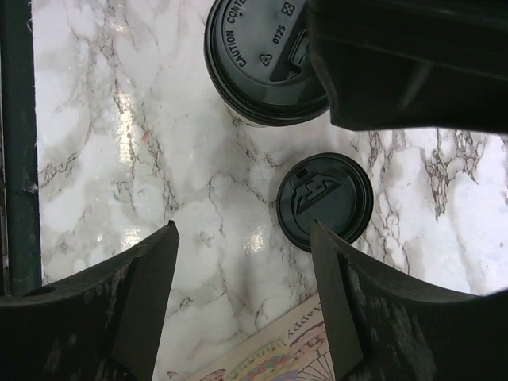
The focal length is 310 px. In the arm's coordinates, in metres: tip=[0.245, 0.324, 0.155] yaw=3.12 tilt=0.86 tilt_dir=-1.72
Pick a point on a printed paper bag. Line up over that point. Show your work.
Printed paper bag: pixel (270, 357)
Spot straight below the gripper: (226, 210)
Gap right in the image ~ 0.040 m
Gap up in the image ~ -0.144 m
Image right, in the arm's axes = (cos(yaw), sin(yaw)) = (cos(3.12), sin(3.12)) = (-1.000, 0.022)
Image up, in the arm's axes = (-sin(yaw), cos(yaw)) = (-0.022, -1.000)
Move = gap right * image right + gap up * image up = 0.040 * (-1.000, 0.022) + (-0.144) * (-0.022, -1.000) = (-0.037, 0.145) m
Target = tip + move = (0.245, 0.324) + (-0.037, 0.145) = (0.208, 0.469) m
Distance to move = sqrt((-0.037)**2 + 0.145**2) = 0.150 m
Lined up to begin with (within 0.02 m)? 0.150 >= 0.02, so no
